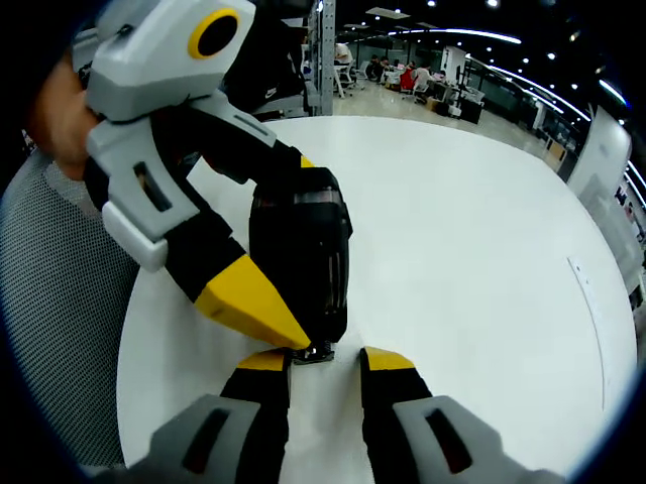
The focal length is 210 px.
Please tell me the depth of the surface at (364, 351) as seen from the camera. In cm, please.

~10.4 cm

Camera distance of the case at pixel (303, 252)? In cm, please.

~8.9 cm

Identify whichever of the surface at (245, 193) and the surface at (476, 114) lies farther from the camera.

the surface at (476, 114)

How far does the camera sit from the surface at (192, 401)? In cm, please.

~9.6 cm

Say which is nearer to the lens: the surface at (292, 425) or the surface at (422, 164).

the surface at (292, 425)

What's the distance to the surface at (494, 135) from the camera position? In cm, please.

~298.0 cm

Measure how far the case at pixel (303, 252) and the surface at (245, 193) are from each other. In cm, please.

~18.1 cm

